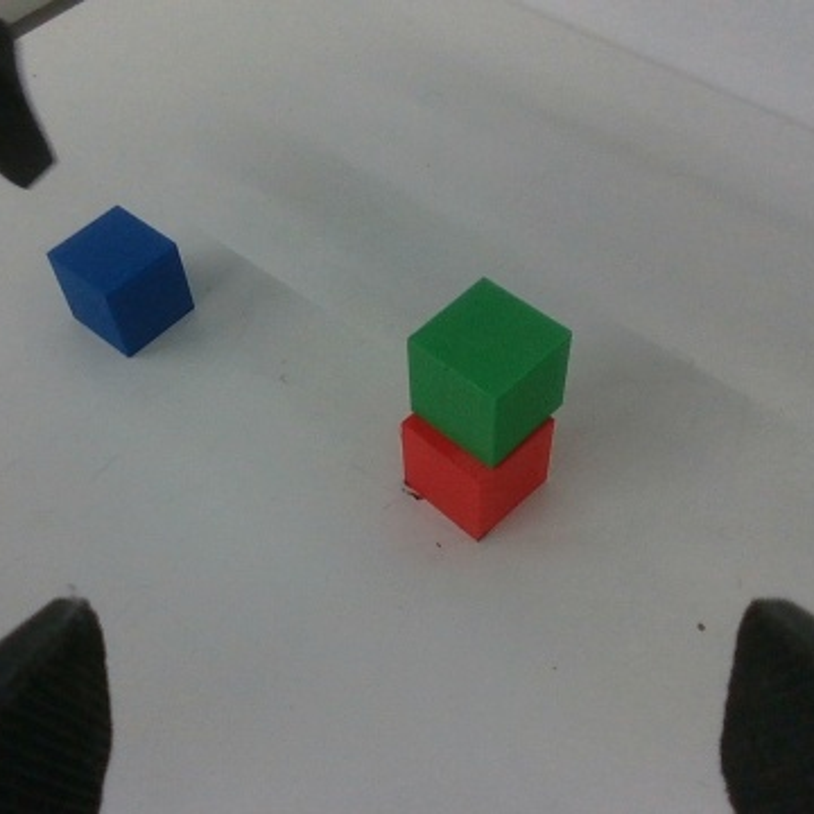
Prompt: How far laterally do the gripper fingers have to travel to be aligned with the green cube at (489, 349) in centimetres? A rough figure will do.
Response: 5 to the right

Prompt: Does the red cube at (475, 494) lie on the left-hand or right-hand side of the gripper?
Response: right

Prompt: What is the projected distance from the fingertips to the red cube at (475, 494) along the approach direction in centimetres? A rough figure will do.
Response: 31

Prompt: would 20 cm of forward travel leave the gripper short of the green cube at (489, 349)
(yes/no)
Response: yes

